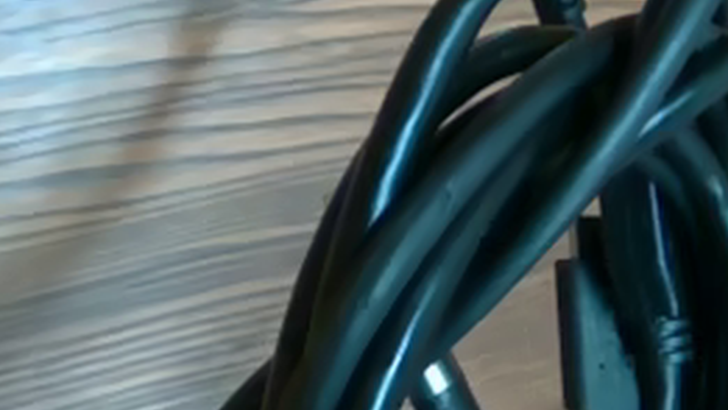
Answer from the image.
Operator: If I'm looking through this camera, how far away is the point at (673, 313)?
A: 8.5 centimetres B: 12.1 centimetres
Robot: B
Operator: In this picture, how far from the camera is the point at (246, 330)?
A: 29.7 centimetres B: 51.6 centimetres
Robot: A
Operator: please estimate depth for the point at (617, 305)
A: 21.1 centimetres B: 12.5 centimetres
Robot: B
